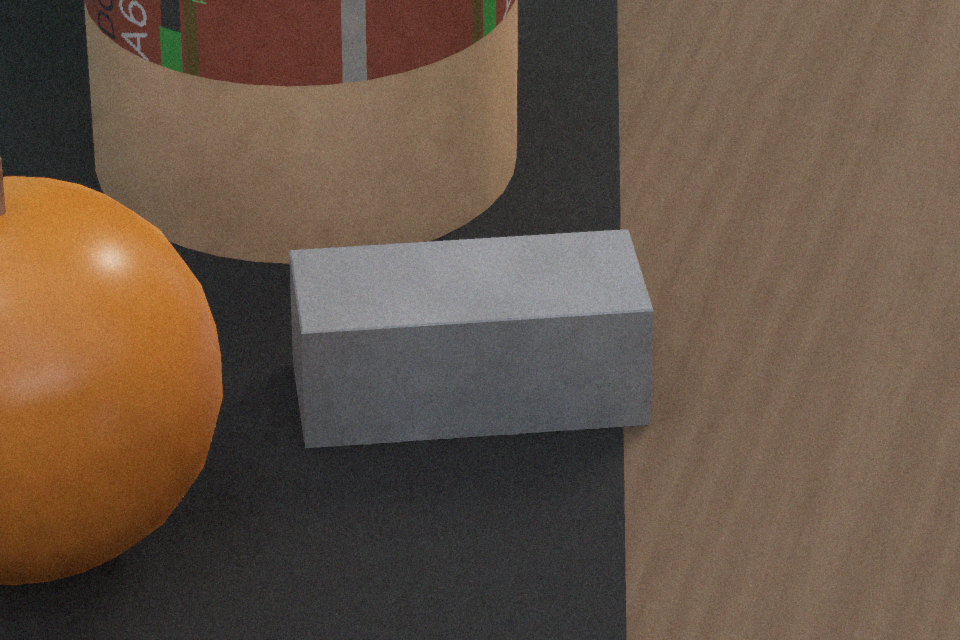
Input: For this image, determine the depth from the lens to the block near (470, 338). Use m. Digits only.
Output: 0.629
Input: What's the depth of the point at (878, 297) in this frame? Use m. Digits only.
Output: 0.683
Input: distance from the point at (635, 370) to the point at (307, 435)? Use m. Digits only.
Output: 0.061
